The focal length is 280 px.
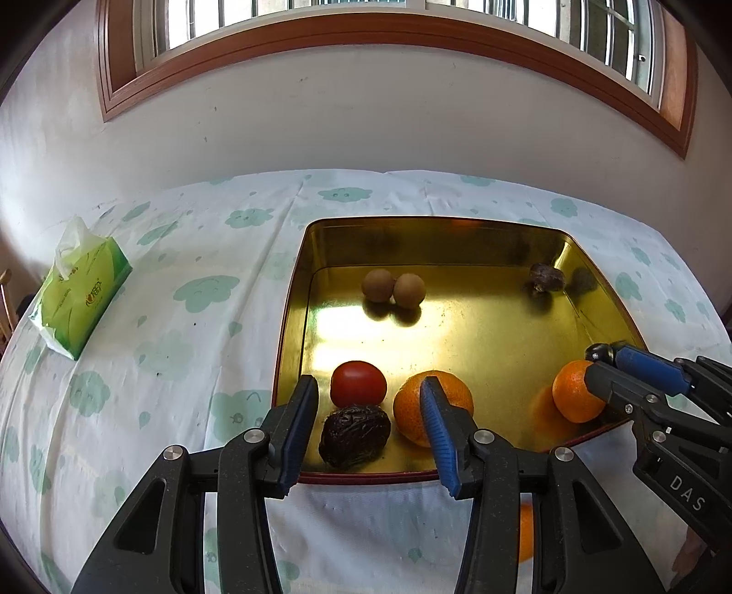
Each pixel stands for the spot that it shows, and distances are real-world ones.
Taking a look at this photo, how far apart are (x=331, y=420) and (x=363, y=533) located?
6.7 centimetres

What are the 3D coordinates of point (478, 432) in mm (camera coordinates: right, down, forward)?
(34, 38, 76)

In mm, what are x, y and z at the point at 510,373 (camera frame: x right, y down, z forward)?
(98, 45, 173)

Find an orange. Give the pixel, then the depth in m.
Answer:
[412,411], 0.128 m

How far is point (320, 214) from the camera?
30.6 cm

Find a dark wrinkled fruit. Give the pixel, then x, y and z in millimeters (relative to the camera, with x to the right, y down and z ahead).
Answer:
(547, 277), at (152, -27, 203)

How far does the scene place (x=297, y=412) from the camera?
8.9 cm

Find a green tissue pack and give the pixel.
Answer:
(78, 293)

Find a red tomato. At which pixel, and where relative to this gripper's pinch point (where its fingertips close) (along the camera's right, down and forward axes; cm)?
(358, 383), offset (-0.5, 0.3, 1.1)

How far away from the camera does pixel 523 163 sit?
0.460 meters

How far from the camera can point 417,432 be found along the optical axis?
0.417 ft

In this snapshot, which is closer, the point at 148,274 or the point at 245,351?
the point at 245,351

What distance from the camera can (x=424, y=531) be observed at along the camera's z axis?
11.0 cm

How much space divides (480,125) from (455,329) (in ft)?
1.476

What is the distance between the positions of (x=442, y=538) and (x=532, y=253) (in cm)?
24.3

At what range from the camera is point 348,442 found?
11.3cm

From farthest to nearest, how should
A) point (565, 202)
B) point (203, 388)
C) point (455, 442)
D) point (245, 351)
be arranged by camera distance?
point (565, 202) > point (245, 351) > point (203, 388) > point (455, 442)

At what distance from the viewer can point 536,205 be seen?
348mm

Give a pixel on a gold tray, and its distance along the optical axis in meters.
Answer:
(458, 242), 0.226 meters

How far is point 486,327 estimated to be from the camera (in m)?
0.200

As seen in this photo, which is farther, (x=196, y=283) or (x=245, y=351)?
(x=196, y=283)

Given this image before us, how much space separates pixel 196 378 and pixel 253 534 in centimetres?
15.8
